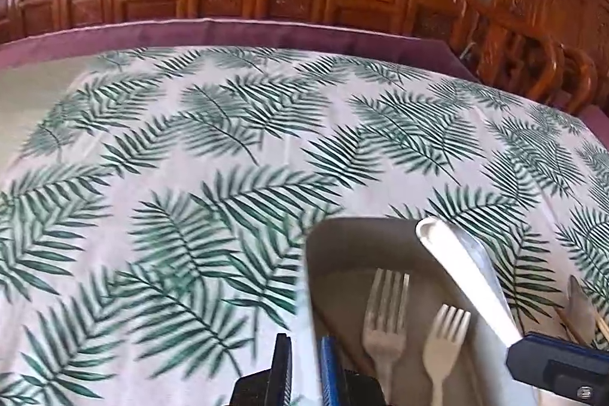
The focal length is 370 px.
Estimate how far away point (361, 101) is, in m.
0.44
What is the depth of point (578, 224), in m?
0.36
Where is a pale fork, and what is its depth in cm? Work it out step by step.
Location: (383, 333)
Endpoints: (362, 333), (405, 338)
Apparent size = √((405 − 362)² + (338 − 333)²) = 43 px
True size ≈ 2.8 cm
Depth = focal length × true size / apparent size = 370 × 2.8 / 43 = 24.1 cm
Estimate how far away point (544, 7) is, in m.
0.94
